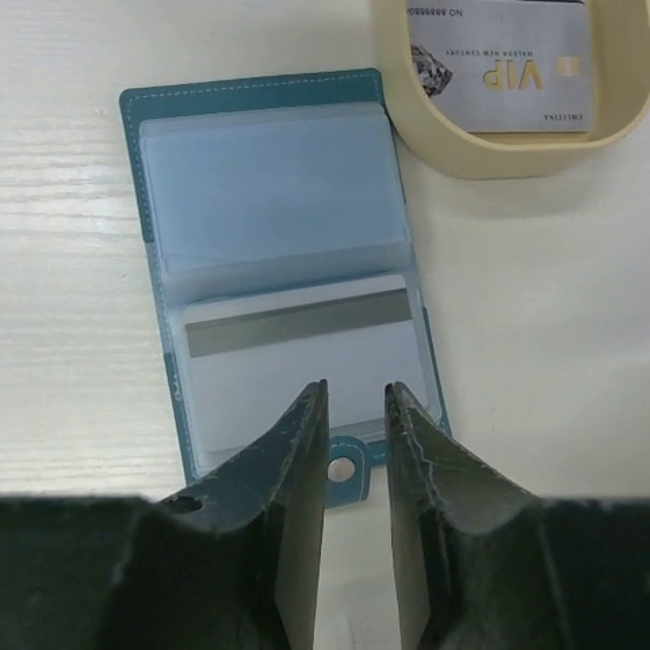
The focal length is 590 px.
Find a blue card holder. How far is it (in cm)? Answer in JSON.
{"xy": [266, 176], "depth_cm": 22.2}
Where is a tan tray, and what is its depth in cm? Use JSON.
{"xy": [630, 81], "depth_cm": 23.5}
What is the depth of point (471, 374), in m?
0.244
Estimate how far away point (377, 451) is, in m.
0.227
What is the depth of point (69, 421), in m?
0.213
